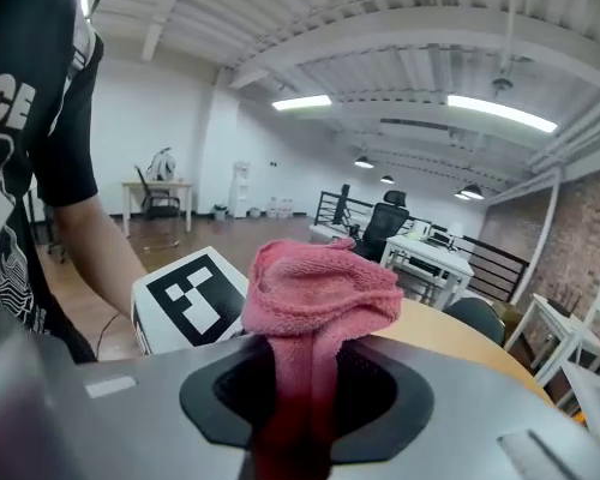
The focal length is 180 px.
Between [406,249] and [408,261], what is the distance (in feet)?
6.911

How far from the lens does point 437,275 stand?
2.690 m

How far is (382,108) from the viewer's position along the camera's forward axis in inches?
107.41

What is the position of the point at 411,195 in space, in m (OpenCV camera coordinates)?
(3.389, -1.395, 4.920)

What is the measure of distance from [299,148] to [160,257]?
169.53 inches

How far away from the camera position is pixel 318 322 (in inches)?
3.01

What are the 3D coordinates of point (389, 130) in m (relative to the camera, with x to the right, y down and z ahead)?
(1.879, -2.360, 3.270)

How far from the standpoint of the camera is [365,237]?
224.3cm

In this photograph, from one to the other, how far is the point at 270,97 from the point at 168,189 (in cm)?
301.4

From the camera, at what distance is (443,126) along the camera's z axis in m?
2.349

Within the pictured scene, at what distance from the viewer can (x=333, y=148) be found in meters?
5.547

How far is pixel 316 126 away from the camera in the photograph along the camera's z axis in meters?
4.800

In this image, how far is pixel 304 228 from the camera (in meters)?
4.416

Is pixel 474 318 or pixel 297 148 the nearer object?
pixel 474 318

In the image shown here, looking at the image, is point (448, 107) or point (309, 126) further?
point (309, 126)

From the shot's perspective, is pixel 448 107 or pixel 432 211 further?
pixel 432 211

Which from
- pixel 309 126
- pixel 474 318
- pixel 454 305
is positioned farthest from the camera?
pixel 309 126

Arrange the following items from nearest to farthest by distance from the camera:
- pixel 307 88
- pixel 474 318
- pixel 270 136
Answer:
1. pixel 474 318
2. pixel 307 88
3. pixel 270 136

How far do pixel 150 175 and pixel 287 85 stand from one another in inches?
115.78

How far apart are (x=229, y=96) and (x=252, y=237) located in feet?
8.927

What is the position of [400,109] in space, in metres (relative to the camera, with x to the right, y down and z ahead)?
(1.725, -2.302, 2.515)

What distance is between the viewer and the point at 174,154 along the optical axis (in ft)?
9.053

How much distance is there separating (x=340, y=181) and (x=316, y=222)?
2054 millimetres
